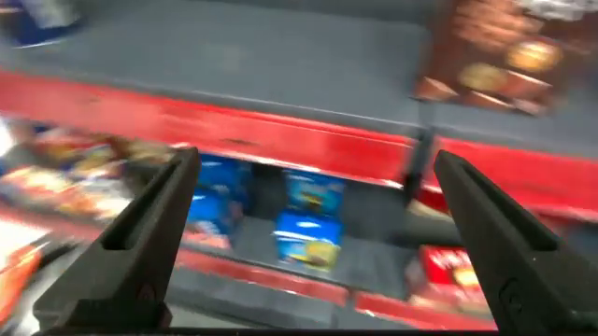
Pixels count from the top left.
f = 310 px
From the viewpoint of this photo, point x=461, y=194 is 0.11 meters away.
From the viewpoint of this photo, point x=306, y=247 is 0.47 meters away.
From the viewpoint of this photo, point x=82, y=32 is 0.28 meters away.
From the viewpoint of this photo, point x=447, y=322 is 0.50 meters away.
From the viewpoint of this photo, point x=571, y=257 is 0.08 meters away.
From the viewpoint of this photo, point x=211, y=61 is 0.25 meters away.
